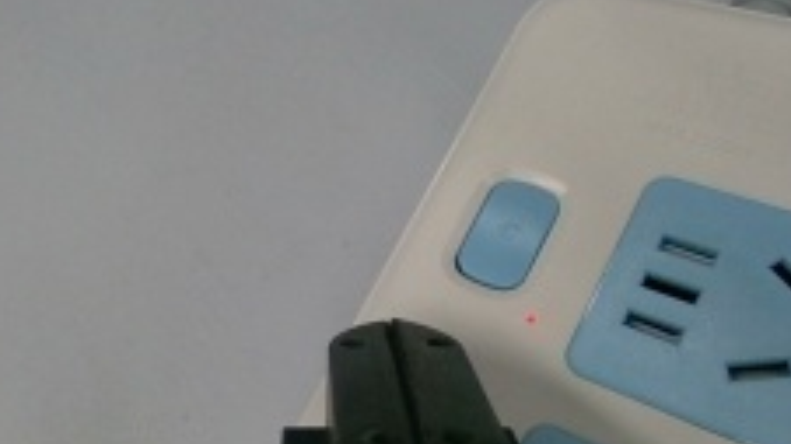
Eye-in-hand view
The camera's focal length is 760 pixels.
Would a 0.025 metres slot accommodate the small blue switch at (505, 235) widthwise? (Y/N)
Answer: Y.
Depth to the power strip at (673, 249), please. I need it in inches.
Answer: 4.3
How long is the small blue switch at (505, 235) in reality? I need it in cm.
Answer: 1.8
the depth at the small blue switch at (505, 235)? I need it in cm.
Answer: 11.7
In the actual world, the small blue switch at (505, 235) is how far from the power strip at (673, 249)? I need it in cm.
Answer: 2.4
